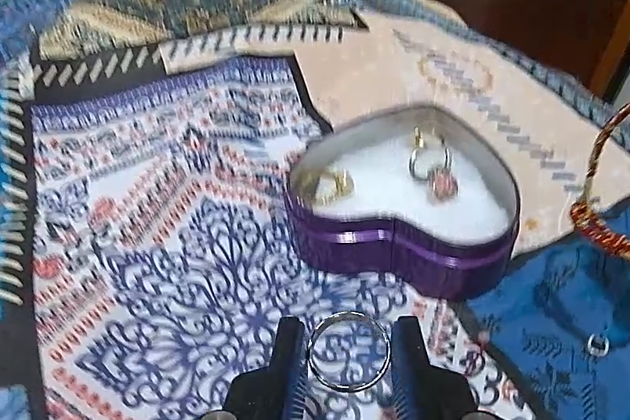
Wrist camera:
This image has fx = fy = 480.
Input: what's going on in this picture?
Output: a gripper holds a silver-colored ring over a patterned cloth, near an open purple heart-shaped tin with rings on white padding.
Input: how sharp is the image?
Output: a bit blurry and grainy
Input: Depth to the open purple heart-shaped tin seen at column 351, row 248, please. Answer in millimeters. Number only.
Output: 195
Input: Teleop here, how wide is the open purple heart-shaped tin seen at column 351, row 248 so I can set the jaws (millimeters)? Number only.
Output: 101
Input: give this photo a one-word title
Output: jewelry
